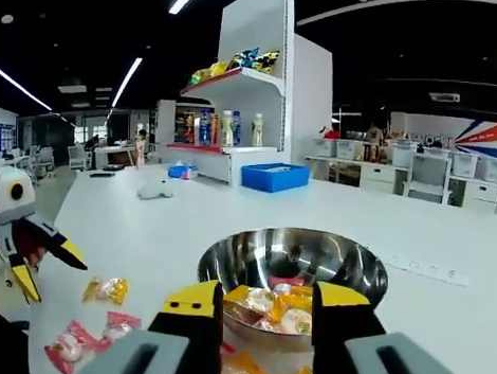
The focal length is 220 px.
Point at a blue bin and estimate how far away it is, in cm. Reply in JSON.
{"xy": [264, 176], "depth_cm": 90.3}
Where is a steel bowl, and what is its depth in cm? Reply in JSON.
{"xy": [246, 257], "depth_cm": 28.3}
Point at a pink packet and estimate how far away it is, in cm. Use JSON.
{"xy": [120, 323], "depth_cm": 17.6}
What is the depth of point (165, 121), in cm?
703.9
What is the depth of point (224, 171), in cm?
100.7
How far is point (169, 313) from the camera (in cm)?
6.3
